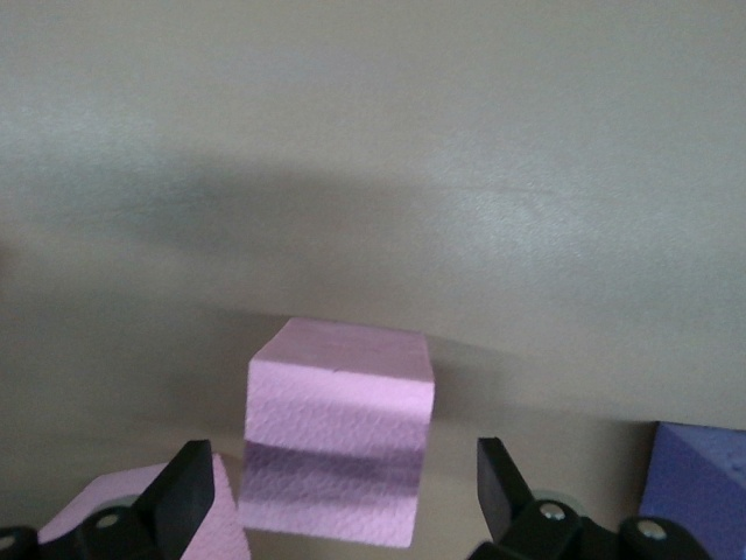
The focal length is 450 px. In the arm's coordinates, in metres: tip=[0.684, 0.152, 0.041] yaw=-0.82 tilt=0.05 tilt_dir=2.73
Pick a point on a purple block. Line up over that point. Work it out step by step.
Purple block: pixel (340, 399)
Going straight down, the gripper lands at: (345, 446)
Offset right in the image ≈ 0.001 m
Offset up in the image ≈ 0.025 m
Image right, in the arm's axes = (cos(yaw), sin(yaw)) = (cos(-0.82), sin(-0.82)) = (0.682, -0.731)
Image up, in the arm's axes = (-sin(yaw), cos(yaw)) = (0.731, 0.682)
Move = offset right · image right + offset up · image up = 0.001 · (0.682, -0.731) + 0.025 · (0.731, 0.682) = (0.019, 0.016) m
Target = tip + move = (0.684, 0.152) + (0.019, 0.016) = (0.703, 0.168) m
Distance to move = √(0.019² + 0.016²) = 0.025 m
Lined up to begin with (within 0.02 m)? 0.025 ≥ 0.02, so no
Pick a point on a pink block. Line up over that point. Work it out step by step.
Pink block: pixel (218, 539)
Going straight down, the gripper lands at: (345, 446)
Offset right in the image ≈ -0.060 m
Offset up in the image ≈ -0.057 m
Image right, in the arm's axes = (cos(yaw), sin(yaw)) = (cos(-0.82), sin(-0.82)) = (0.682, -0.731)
Image up, in the arm's axes = (-sin(yaw), cos(yaw)) = (0.731, 0.682)
Move = offset right · image right + offset up · image up = -0.060 · (0.682, -0.731) + (-0.057) · (0.731, 0.682) = (-0.083, 0.005) m
Target = tip + move = (0.684, 0.152) + (-0.083, 0.005) = (0.601, 0.157) m
Distance to move = √((-0.083)² + 0.005²) = 0.083 m
Lined up to begin with (within 0.02 m)? 0.083 ≥ 0.02, so no
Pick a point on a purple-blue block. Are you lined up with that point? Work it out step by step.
Purple-blue block: pixel (695, 489)
Going straight down, the gripper lands at: (345, 446)
Offset right in the image ≈ 0.137 m
Offset up in the image ≈ -0.026 m
Image right, in the arm's axes = (cos(yaw), sin(yaw)) = (cos(-0.82), sin(-0.82)) = (0.682, -0.731)
Image up, in the arm's axes = (-sin(yaw), cos(yaw)) = (0.731, 0.682)
Move = offset right · image right + offset up · image up = 0.137 · (0.682, -0.731) + (-0.026) · (0.731, 0.682) = (0.074, -0.118) m
Target = tip + move = (0.684, 0.152) + (0.074, -0.118) = (0.758, 0.034) m
Distance to move = √(0.074² + (-0.118)²) = 0.139 m
Lined up (within 0.02 m)? 0.139 ≥ 0.02, so no
